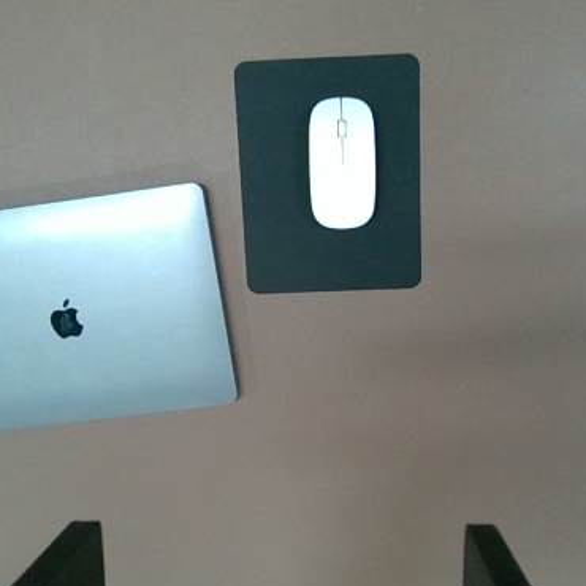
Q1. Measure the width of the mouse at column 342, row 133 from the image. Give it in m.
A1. About 0.059 m across.

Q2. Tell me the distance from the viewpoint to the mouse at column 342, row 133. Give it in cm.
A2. I'd estimate 53.4 cm.

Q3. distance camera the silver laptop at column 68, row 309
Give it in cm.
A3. The silver laptop at column 68, row 309 sits about 58.3 cm away.

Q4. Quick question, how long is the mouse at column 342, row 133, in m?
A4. Around 0.113 m, longest side.

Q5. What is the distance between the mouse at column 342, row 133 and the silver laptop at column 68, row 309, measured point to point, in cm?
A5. I get 30.4 cm.

